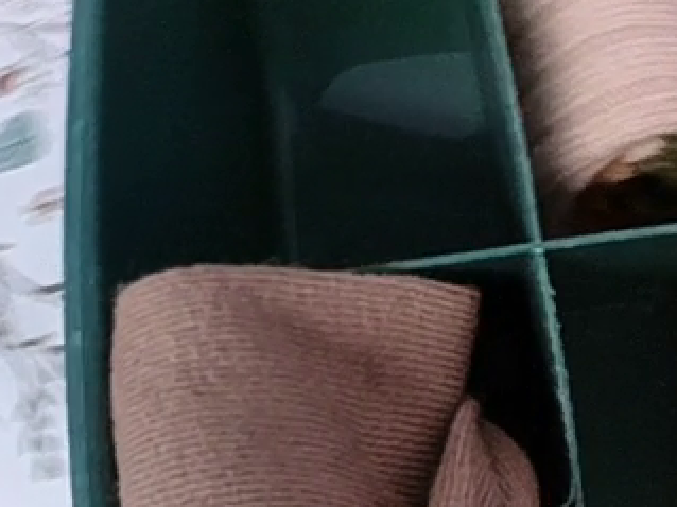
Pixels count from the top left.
[request] farther from camera: the spot at pixel 285,194 or the spot at pixel 153,346?
A. the spot at pixel 285,194
B. the spot at pixel 153,346
[reply] A. the spot at pixel 285,194
[request] How far into the scene is the spot at pixel 410,393, counting from the camera?
A. 16.3 cm
B. 9.5 cm
C. 27.8 cm
[reply] B. 9.5 cm
[request] the spot at pixel 387,134 further from lens than the spot at pixel 105,442
A. No
B. Yes
[reply] B. Yes
[request] depth of the spot at pixel 597,404 relative to the spot at pixel 302,480, how much more
A. 4.5 cm
B. 7.3 cm
C. 11.7 cm
[reply] B. 7.3 cm
[request] Tell me the distance between the spot at pixel 410,393 and the spot at pixel 302,480.
A. 1.4 cm
B. 2.4 cm
C. 0.8 cm
D. 4.1 cm
[reply] B. 2.4 cm
[request] How long would a straight line from the spot at pixel 387,134 to the spot at pixel 105,442 be?
A. 16.3 cm
B. 25.2 cm
C. 38.8 cm
D. 10.6 cm
[reply] D. 10.6 cm
